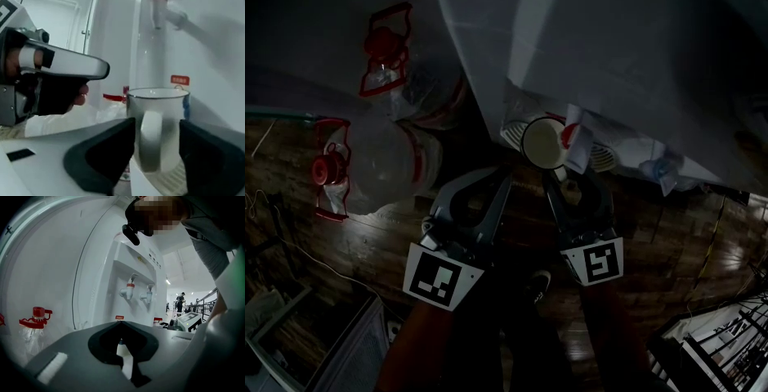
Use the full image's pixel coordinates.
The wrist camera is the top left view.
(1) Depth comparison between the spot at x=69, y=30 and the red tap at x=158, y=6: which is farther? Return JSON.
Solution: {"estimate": "spot at x=69, y=30"}
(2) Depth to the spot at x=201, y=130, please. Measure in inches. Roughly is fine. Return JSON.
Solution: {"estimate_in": 3}
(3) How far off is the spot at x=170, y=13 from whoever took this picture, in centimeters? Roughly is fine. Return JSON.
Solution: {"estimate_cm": 13}
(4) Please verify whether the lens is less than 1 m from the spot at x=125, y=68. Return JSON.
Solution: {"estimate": true}
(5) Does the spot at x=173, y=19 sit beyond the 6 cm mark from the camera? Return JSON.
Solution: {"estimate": true}
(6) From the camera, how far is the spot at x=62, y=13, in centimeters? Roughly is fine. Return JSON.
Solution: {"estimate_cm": 326}
